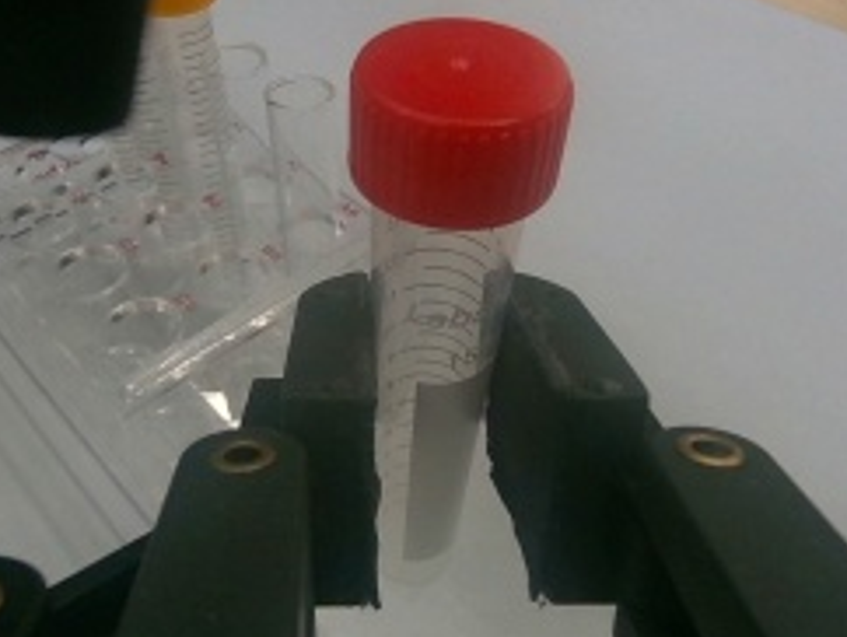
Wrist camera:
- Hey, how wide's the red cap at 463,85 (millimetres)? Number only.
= 17
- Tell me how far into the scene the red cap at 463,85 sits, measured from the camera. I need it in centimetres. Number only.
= 5.9
